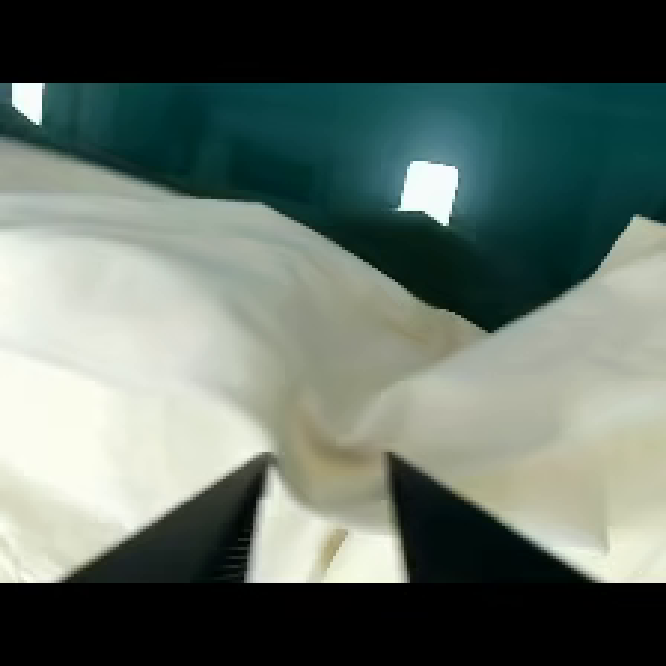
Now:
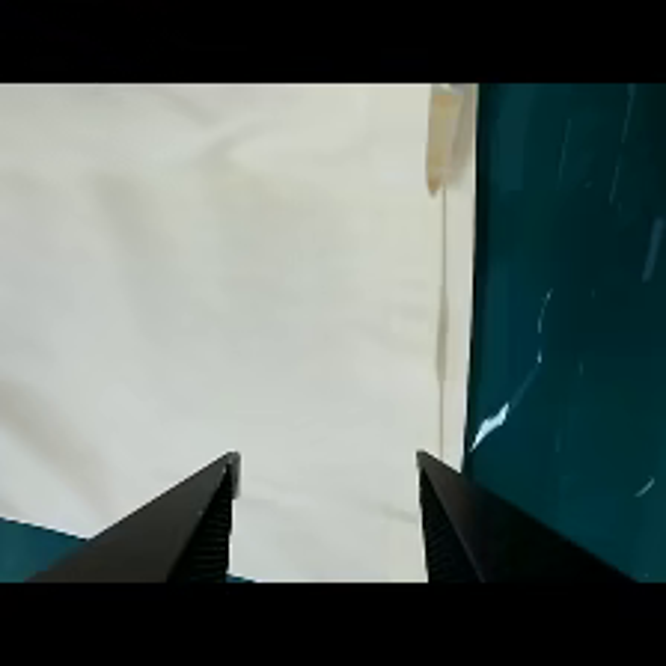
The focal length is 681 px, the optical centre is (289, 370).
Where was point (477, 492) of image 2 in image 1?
on the gripper
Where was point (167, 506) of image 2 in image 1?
on the gripper
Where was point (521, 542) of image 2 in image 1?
on the gripper
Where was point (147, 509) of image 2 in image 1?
on the gripper
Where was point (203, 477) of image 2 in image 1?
on the gripper
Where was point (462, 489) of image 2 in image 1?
on the gripper
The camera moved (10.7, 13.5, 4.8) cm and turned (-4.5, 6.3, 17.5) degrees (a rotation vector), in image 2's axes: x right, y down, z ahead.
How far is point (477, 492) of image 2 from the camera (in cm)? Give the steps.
In image 1: it moves with the camera, so can't triangulate
Depth by eye ≈ 13.8 cm
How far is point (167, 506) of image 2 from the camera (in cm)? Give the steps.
In image 1: it moves with the camera, so can't triangulate
Depth by eye ≈ 13.4 cm
